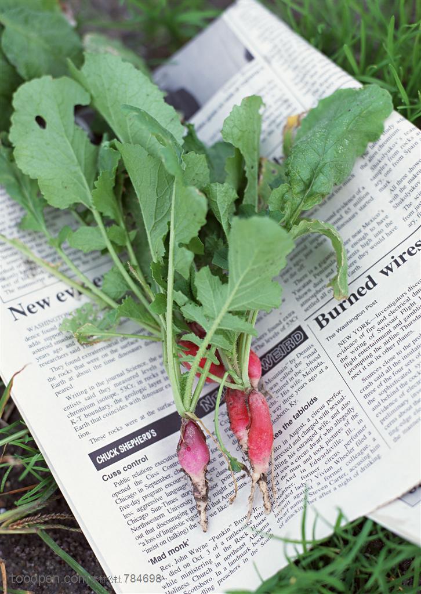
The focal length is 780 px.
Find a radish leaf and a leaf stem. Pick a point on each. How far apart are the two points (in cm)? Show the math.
Radish leaf: pixel (247, 140), depth ≈ 32.6 cm
Leaf stem: pixel (170, 314), depth ≈ 30.5 cm
Difference across the image ≈ 7.8 cm
Depth difference = 32.6 − 30.5 = 2.1 cm
Total distance = √(difference across the image² + depth difference²) = √(7.8² + 2.1²) = 8.1 cm
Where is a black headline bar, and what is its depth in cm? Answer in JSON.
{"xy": [174, 419], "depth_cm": 33.2}
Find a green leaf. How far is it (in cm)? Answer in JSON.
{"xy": [331, 144], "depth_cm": 30.9}
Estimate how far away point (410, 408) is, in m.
0.30
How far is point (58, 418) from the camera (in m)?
0.32
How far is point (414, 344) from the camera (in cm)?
30.6
